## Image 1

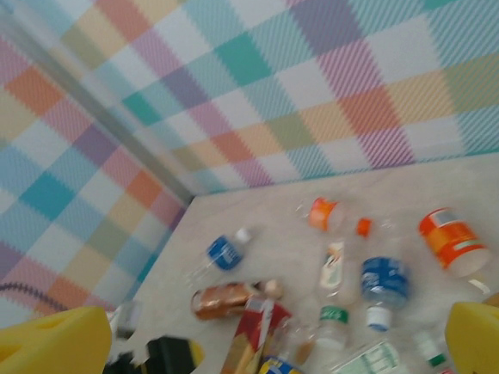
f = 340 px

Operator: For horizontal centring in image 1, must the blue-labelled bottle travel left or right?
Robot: Left.
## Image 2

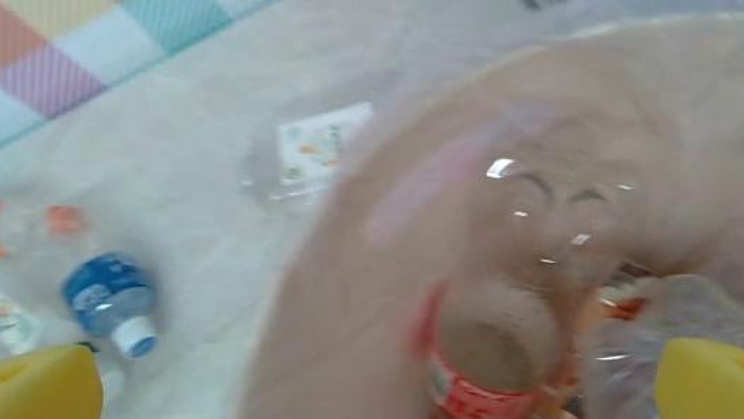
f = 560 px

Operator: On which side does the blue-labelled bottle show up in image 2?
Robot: Left.
